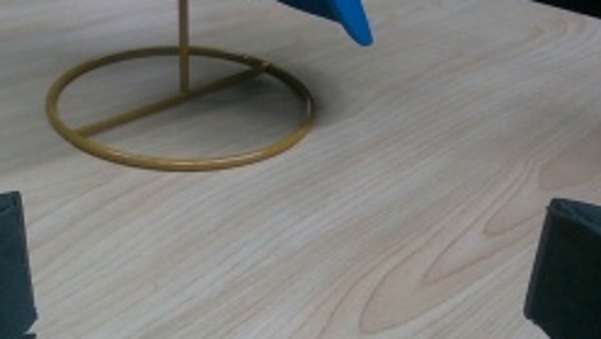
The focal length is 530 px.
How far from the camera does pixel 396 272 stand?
0.214 metres

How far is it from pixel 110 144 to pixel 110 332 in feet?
0.415

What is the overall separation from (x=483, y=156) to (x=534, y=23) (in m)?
0.306

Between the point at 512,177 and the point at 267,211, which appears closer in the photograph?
the point at 267,211

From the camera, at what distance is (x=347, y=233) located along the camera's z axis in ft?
0.758

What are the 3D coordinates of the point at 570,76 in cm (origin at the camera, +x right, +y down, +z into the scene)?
(20.2, -7.0, 43.2)

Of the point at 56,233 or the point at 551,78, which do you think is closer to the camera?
the point at 56,233

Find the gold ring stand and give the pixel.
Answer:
[182, 110]

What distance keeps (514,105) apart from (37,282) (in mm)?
315

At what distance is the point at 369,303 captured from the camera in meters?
0.197

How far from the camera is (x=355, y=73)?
388mm

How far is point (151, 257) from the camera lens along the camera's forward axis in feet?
0.659

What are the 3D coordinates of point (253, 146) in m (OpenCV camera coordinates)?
(-0.026, -0.012, 0.283)

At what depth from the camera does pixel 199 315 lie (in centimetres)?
18.0

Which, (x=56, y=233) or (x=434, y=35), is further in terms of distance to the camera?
(x=434, y=35)

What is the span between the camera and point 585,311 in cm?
8.5

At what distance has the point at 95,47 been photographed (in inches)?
14.84

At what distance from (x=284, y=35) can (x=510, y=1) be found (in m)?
0.303
